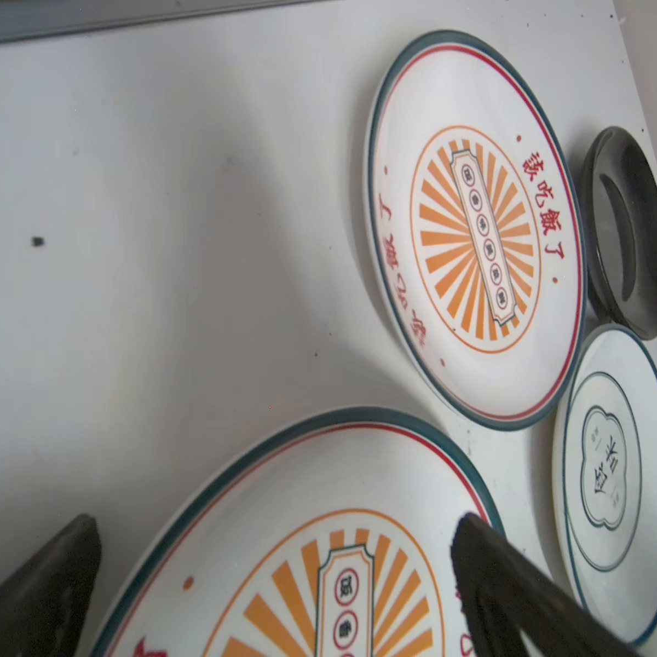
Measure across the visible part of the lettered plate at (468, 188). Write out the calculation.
Physical size ≈ 17.3 cm
Edge pixels: (443, 32), (507, 429)
Apparent size = √((507 − 443)² + (429 − 32)²) = 402 px
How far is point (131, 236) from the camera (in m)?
0.108
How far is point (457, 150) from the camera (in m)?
0.188
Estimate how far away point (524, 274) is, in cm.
21.2
